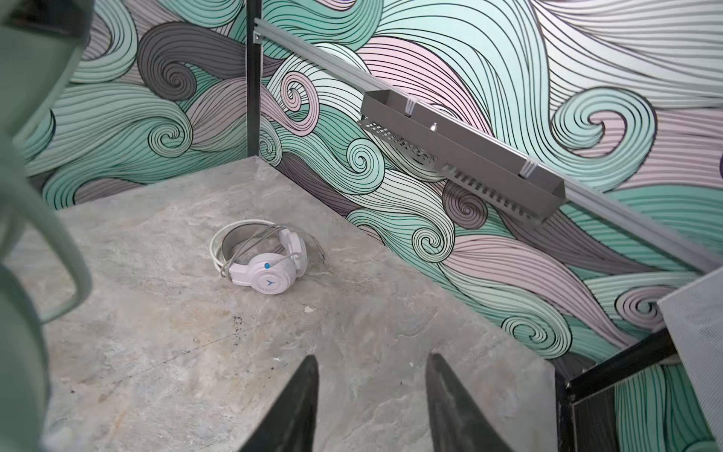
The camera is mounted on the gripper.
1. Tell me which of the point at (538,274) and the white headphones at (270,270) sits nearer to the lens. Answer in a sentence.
Of the white headphones at (270,270) and the point at (538,274), the one nearer the lens is the white headphones at (270,270).
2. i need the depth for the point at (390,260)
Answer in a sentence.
The depth of the point at (390,260) is 75.8 cm.
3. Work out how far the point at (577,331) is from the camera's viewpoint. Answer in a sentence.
Seen from the camera, the point at (577,331) lies at a depth of 60.9 cm.
